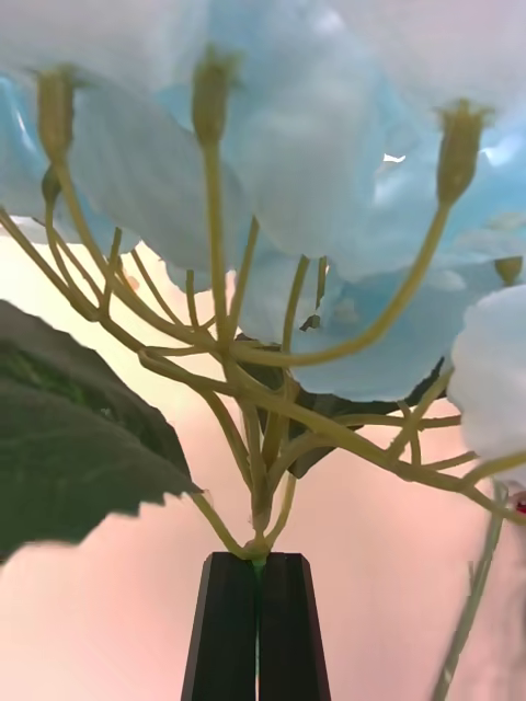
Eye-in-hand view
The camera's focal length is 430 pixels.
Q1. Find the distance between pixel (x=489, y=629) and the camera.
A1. roughly 26.7 cm

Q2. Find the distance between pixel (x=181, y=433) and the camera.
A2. roughly 24.9 cm

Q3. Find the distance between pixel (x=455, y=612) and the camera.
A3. roughly 26.4 cm

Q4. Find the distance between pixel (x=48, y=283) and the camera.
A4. roughly 25.0 cm

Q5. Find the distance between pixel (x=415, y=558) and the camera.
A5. roughly 26.6 cm

